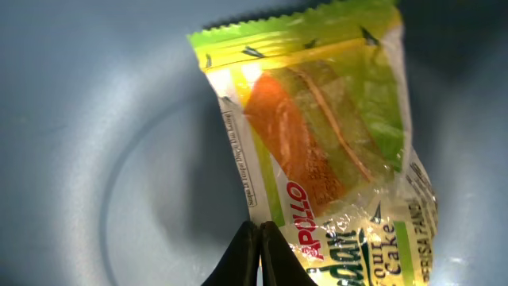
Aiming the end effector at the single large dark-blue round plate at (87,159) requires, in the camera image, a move up.
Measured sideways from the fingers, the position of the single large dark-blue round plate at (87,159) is 6 centimeters left.
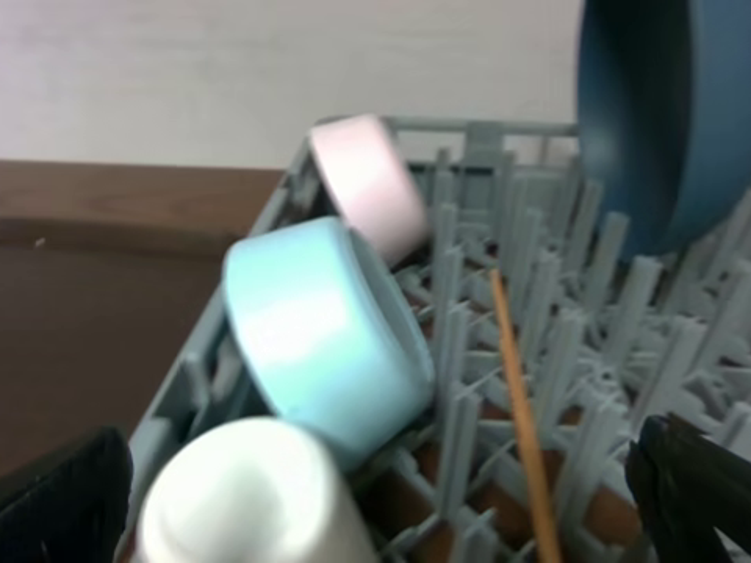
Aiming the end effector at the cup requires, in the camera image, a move down.
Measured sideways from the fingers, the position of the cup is 4 centimeters left.
